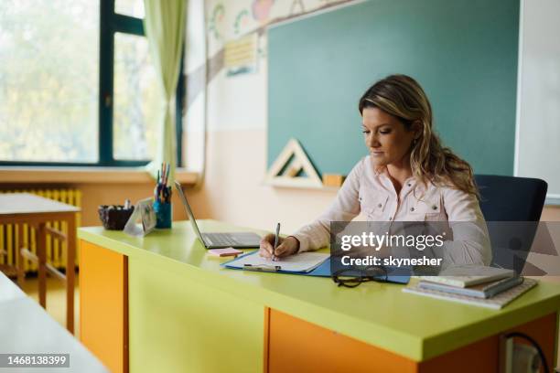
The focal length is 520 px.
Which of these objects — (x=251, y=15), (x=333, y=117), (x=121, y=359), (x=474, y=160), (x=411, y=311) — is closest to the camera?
(x=411, y=311)

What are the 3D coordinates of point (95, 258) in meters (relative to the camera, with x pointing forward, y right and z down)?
(1.85, -0.66, 0.26)

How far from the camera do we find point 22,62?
394 cm

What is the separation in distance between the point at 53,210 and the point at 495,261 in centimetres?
201

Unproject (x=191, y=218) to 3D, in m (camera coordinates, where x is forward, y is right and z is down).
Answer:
(1.66, -0.28, 0.10)

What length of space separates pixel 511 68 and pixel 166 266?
1.88 metres

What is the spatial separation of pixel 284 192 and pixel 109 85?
5.85 feet

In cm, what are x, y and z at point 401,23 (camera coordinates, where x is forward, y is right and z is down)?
(286, 67, -90)

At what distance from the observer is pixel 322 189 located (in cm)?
336

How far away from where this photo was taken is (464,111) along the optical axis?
261cm

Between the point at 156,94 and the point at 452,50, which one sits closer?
the point at 452,50

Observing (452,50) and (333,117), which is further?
(333,117)

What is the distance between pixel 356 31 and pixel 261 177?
4.43 feet

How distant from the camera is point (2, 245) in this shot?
3.77m

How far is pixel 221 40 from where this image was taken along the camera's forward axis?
4.28 meters

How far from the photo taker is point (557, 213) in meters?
2.33

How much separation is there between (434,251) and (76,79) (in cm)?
357

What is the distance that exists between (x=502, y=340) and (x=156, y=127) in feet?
12.9

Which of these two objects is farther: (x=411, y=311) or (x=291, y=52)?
(x=291, y=52)

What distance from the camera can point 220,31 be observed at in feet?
14.1

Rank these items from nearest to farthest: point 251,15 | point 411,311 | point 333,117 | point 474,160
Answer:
point 411,311
point 474,160
point 333,117
point 251,15

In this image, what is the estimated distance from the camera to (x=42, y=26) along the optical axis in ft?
13.1

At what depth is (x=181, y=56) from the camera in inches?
183
